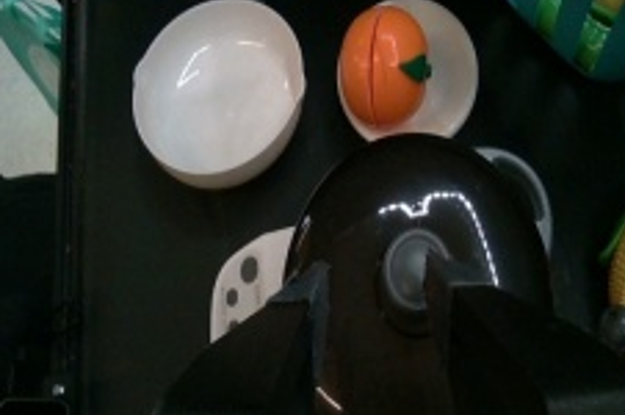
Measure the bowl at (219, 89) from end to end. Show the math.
True size ≈ 12.0 cm
Edge pixels: (161, 32), (280, 151)
Size in pixels = sqrt((280 - 161)^2 + (151 - 32)^2) = 168 px
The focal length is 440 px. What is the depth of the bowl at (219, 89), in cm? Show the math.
Depth = focal length * true size / size in pixels = 440 * 12.0 / 168 = 31.4 cm
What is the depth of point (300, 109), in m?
0.304
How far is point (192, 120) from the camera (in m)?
0.323
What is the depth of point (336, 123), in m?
0.324
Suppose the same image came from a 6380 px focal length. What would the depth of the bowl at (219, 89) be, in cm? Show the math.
Depth = focal length * true size / size in pixels = 6380 * 12.0 / 168 = 455.7 cm
